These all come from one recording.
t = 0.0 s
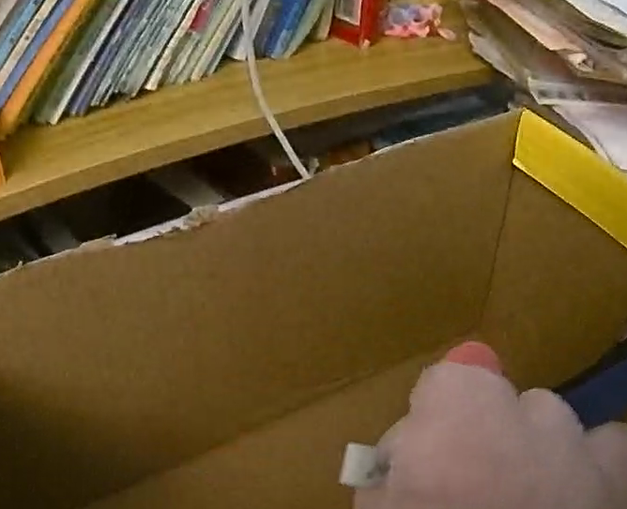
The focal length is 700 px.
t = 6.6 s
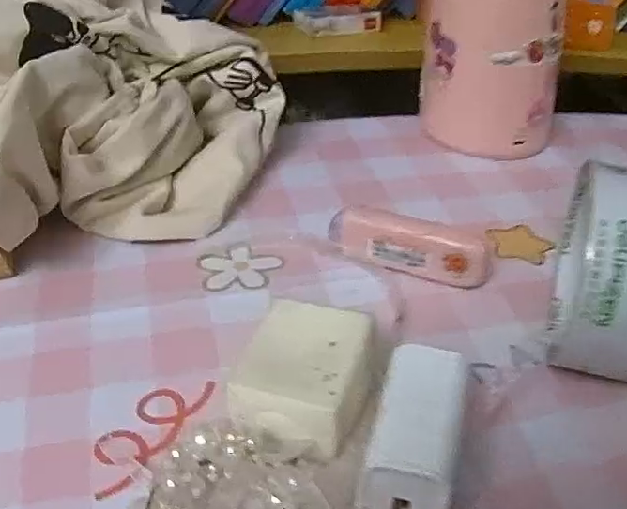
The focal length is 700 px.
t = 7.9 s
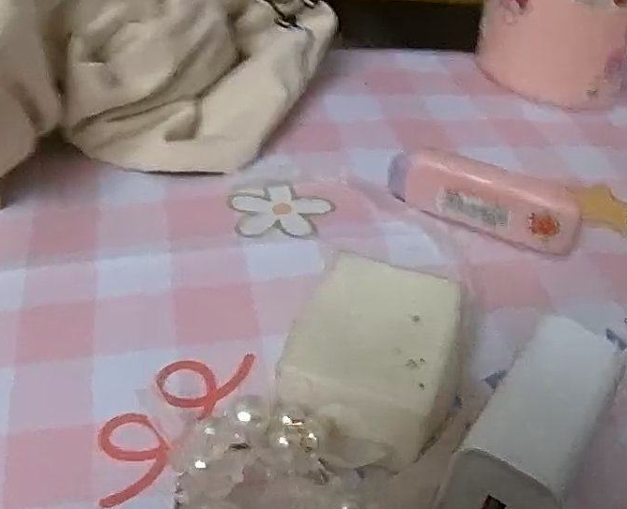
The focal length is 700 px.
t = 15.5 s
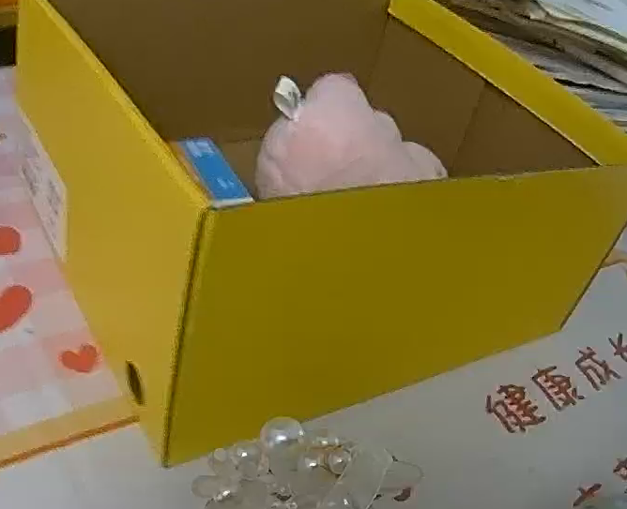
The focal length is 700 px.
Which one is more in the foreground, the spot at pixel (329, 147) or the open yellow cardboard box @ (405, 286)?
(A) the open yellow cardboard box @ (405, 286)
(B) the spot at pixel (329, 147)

A

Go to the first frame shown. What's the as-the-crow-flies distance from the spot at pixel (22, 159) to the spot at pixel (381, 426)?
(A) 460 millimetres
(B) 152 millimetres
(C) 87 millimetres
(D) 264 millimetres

D

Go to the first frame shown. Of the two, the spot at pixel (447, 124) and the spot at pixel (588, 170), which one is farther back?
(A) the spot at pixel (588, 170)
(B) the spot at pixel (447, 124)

B

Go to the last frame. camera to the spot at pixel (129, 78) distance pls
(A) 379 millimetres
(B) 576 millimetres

A

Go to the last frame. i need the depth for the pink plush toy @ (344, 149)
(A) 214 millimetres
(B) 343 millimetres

B

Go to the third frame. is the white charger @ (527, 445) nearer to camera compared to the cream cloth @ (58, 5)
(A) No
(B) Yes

B

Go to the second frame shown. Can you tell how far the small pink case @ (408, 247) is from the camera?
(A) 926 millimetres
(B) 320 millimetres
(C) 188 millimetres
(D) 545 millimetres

B

